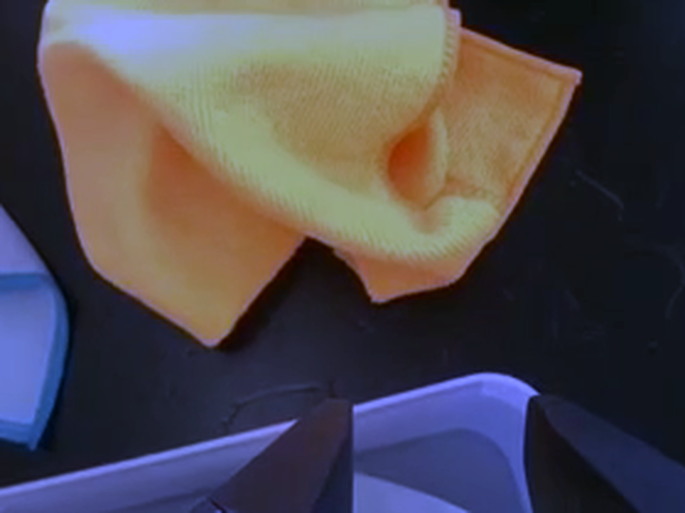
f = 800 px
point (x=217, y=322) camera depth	29.0 cm.
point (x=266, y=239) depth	28.8 cm.
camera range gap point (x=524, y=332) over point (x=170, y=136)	4.3 cm.
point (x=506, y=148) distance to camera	31.6 cm.
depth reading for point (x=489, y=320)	30.3 cm.
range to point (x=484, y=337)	30.1 cm.
